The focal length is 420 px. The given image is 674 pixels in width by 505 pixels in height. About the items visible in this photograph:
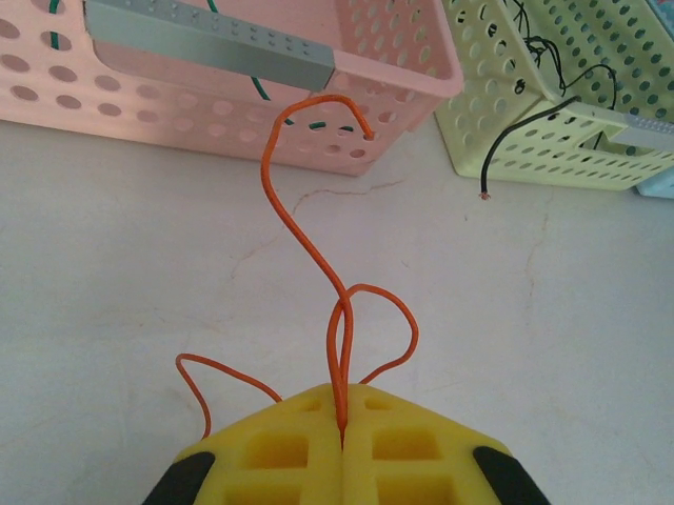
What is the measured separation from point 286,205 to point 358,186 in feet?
0.159

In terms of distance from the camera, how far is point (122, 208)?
18.1 centimetres

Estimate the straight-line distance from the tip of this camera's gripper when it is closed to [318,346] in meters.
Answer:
0.098

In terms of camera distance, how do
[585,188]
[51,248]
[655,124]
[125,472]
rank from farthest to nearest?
[585,188]
[655,124]
[51,248]
[125,472]

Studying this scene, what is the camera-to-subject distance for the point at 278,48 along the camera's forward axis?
0.462ft

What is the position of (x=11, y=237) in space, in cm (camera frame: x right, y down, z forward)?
(-12.6, -0.6, 15.9)

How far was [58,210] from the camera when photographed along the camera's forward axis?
0.170m

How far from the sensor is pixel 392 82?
16.0cm

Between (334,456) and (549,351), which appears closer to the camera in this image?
(334,456)

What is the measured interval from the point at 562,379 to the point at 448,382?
83mm

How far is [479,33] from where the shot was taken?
0.249 meters

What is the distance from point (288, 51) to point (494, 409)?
0.194 metres

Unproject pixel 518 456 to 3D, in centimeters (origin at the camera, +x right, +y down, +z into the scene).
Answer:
(9.2, 10.3, 20.8)

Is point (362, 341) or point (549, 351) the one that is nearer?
point (362, 341)

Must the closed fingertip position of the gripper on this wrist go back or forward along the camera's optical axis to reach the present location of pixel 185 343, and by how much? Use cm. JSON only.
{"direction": "forward", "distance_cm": 7.4}

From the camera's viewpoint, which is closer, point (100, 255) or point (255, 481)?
point (255, 481)

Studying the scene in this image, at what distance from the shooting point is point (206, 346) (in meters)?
0.171

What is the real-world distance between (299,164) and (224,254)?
6.6cm

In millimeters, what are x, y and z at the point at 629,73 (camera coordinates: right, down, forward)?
(255, -157, 359)

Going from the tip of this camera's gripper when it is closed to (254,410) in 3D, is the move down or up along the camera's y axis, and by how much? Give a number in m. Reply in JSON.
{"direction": "down", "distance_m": 0.030}

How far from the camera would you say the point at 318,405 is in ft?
0.269

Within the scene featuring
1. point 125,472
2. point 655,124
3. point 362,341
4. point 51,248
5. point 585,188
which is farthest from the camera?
point 585,188

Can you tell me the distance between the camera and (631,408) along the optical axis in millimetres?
254

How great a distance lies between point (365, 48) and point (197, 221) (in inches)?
6.05

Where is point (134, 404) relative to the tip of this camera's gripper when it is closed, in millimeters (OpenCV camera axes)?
(-77, 22, 58)

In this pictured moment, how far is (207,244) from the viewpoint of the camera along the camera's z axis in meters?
0.190

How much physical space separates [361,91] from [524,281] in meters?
0.170
